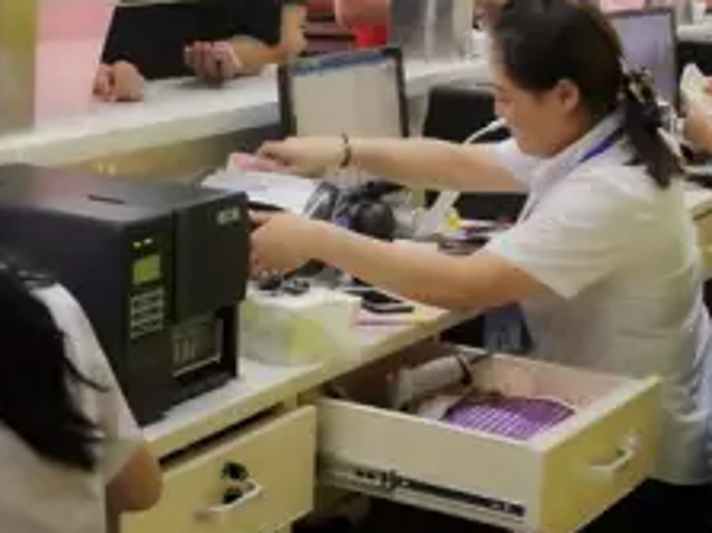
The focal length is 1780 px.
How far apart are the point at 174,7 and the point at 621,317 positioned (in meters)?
1.21

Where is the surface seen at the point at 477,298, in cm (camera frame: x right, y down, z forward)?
(16, 4, 248)

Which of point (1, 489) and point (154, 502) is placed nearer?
point (1, 489)

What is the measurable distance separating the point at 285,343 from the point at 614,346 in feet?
1.94

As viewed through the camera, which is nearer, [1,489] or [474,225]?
[1,489]

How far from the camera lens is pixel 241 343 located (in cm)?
232

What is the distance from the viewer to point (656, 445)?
8.56 feet

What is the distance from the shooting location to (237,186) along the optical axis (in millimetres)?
2875

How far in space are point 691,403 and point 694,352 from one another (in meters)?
0.08

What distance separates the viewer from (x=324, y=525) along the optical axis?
2.68 metres

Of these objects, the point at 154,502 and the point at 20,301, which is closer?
the point at 20,301

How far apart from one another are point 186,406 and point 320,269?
2.25 ft

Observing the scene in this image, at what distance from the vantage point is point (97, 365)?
62.0 inches

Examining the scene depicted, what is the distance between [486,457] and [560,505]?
0.38 ft

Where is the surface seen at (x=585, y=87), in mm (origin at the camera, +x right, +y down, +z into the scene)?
(322, -253, 2561)

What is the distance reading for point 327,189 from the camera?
2872 millimetres

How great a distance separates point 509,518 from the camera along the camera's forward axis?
87.9 inches

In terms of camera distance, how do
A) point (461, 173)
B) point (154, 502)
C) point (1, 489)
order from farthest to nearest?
point (461, 173) > point (154, 502) > point (1, 489)

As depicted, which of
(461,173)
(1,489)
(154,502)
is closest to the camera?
(1,489)

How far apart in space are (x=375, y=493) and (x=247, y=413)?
0.83ft

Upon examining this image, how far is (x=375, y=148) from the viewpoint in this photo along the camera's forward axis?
3064 mm

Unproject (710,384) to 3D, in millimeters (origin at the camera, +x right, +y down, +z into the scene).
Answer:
(536, 179, 2795)

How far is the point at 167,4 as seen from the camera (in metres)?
3.37
